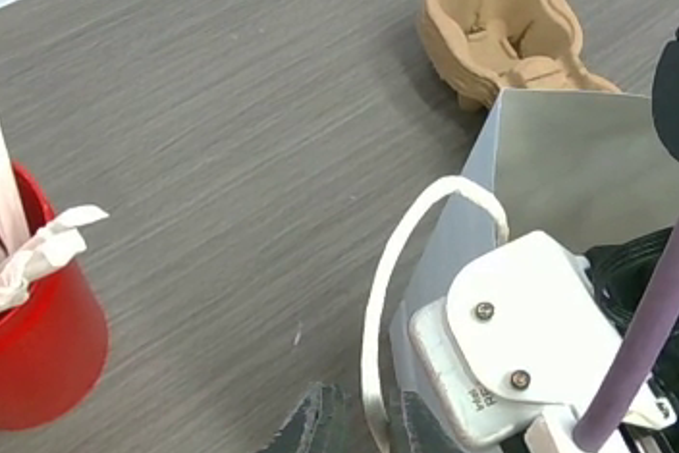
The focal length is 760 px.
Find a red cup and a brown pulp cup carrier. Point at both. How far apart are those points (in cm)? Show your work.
Red cup: at (33, 363), depth ≈ 36.6 cm
Brown pulp cup carrier: at (500, 26), depth ≈ 58.2 cm
Offset in the image plane ≈ 35.7 cm
Depth offset = 58.2 - 36.6 = 21.6 cm
Total distance = √(offset in the image plane² + depth offset²) = √(35.7² + 21.6²) = 41.7 cm
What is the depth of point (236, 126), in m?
0.543
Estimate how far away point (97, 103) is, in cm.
53.2
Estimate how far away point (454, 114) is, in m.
0.578
